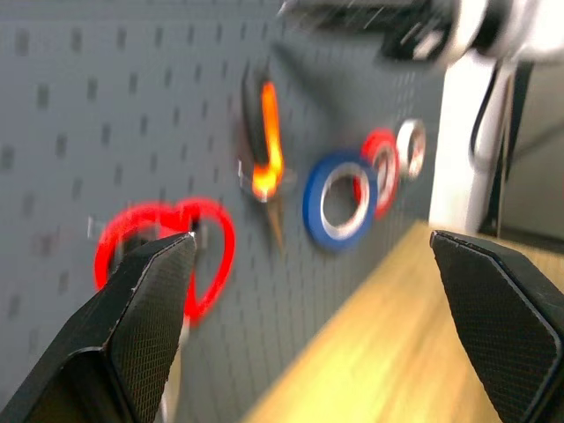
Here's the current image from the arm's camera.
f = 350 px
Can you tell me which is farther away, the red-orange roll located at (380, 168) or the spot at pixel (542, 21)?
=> The red-orange roll located at (380, 168).
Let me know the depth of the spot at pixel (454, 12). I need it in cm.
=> About 21.8 centimetres.
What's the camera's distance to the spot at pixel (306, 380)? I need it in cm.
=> About 41.0 centimetres.
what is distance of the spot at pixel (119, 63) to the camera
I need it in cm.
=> About 19.3 centimetres.
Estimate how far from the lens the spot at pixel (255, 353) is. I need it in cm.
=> About 36.4 centimetres.
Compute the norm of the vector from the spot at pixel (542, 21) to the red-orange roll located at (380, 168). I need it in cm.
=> About 25.4 centimetres.
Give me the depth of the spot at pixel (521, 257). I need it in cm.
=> About 7.8 centimetres.
